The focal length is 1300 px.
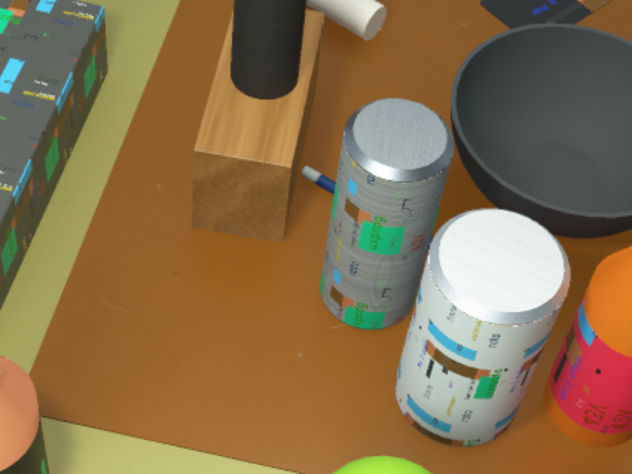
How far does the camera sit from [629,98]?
789 millimetres

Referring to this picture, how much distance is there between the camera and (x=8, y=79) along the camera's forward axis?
28.37 inches

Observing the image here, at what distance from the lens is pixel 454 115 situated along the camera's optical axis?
0.727 m

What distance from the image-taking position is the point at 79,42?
74.3 centimetres

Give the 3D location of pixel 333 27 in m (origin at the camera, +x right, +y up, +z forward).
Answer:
(0.012, 0.137, 0.848)

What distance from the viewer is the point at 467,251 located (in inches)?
23.24

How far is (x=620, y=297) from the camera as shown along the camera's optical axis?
595mm

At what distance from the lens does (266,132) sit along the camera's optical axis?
697mm

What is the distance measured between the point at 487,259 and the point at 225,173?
0.171 m

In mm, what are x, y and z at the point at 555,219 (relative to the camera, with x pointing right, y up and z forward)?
(130, 10, 699)

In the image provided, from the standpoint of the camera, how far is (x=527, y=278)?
1.916 feet
